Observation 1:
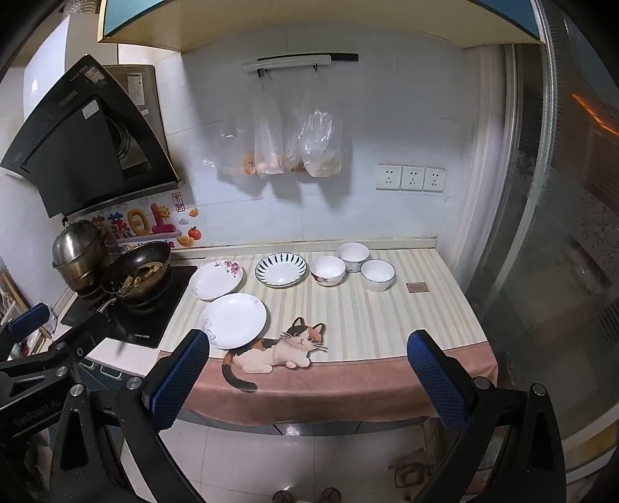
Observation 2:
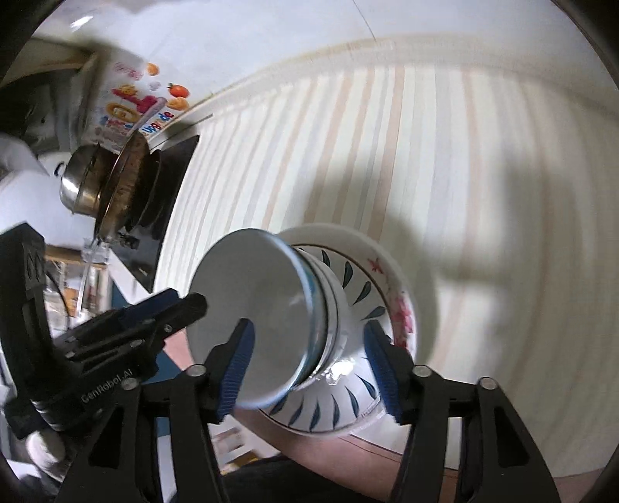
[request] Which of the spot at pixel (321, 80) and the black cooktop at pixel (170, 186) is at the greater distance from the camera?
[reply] The black cooktop at pixel (170, 186), I'd say.
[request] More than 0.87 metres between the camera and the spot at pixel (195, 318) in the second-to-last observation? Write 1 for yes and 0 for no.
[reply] 0
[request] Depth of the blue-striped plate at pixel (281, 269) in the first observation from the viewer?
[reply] Depth: 0.854 metres.
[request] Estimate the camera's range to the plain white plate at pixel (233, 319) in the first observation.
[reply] Estimated at 0.677 metres.
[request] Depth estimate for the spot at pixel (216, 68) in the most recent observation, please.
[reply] The spot at pixel (216, 68) in the most recent observation sits about 0.313 metres away.
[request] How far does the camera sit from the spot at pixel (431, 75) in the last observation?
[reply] Close to 0.206 metres.
